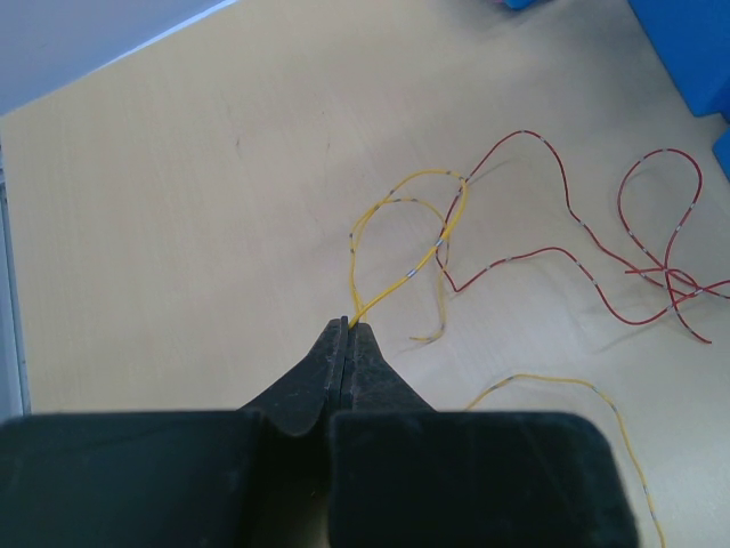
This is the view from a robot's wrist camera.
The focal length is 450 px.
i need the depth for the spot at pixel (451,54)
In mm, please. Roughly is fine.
362 mm
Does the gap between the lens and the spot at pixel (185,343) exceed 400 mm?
no
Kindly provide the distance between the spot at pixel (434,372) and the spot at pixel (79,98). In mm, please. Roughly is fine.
421 mm
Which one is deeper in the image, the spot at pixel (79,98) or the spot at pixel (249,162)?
the spot at pixel (79,98)
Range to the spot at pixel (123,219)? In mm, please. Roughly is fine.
372 mm
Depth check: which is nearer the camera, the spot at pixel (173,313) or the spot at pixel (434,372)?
the spot at pixel (434,372)
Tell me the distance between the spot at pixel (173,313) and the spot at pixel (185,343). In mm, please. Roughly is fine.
26 mm
